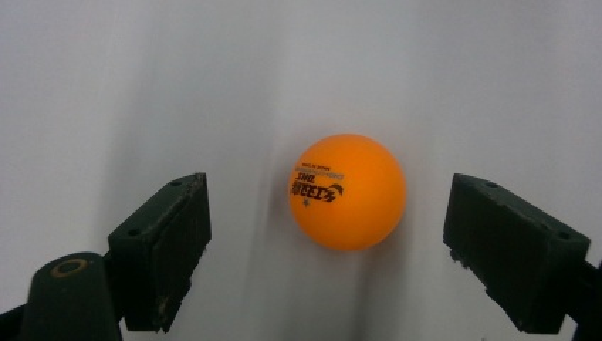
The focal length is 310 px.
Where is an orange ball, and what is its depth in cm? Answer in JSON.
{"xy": [348, 179], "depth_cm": 9.2}
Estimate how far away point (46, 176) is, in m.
0.144
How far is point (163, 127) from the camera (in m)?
0.142
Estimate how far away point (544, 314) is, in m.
0.066
